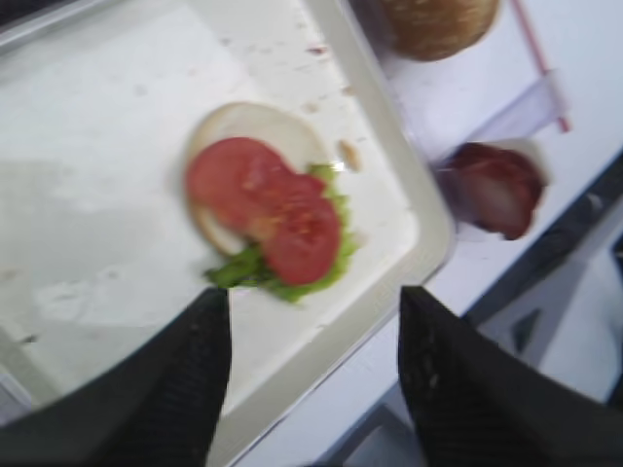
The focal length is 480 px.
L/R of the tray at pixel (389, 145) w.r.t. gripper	right
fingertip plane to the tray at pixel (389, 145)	20 centimeters
